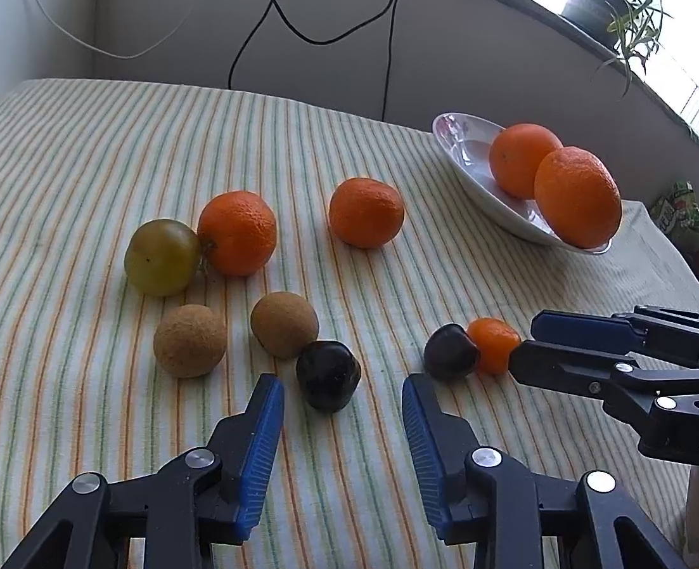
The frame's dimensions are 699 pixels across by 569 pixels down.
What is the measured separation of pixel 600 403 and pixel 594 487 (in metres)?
0.161

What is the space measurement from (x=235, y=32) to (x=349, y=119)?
24.3 centimetres

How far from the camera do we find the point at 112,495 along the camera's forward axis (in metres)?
0.064

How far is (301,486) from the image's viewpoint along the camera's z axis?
118 millimetres

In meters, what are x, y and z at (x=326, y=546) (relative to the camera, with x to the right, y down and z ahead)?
(-0.007, 0.085, 0.106)

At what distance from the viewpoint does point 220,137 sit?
0.241 metres

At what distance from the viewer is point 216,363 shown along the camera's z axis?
0.434 feet

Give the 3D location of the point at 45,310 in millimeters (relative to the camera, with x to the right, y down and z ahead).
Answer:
(-126, 11, 125)

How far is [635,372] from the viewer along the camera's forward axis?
4.34 inches

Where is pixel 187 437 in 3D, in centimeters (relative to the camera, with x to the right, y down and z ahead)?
(-5.5, 5.2, 11.7)

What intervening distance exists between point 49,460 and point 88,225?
4.58 inches

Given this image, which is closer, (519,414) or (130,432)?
(130,432)

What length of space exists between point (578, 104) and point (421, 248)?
0.565m

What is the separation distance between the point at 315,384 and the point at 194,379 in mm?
45

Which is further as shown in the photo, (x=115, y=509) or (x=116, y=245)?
(x=116, y=245)

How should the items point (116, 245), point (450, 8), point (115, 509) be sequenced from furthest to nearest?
point (450, 8) > point (116, 245) > point (115, 509)

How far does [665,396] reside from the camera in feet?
0.321

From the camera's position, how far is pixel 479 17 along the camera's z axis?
428 mm

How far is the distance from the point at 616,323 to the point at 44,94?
1.403 ft

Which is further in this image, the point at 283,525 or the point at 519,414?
the point at 519,414

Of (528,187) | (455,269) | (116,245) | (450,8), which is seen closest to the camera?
(116,245)

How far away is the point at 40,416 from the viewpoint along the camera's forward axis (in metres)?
0.099

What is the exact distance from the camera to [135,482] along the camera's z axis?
6.9 centimetres
